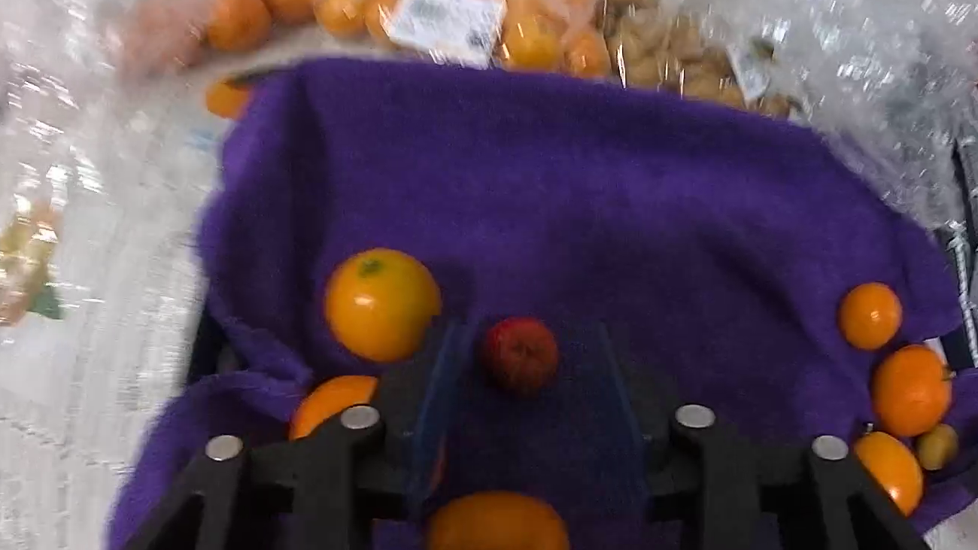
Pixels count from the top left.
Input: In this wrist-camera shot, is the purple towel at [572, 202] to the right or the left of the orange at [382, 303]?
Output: right
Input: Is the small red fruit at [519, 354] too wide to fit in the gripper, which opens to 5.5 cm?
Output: No.
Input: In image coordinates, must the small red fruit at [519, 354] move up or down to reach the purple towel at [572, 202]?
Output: up
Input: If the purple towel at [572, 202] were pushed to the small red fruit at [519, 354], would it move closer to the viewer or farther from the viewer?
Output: closer
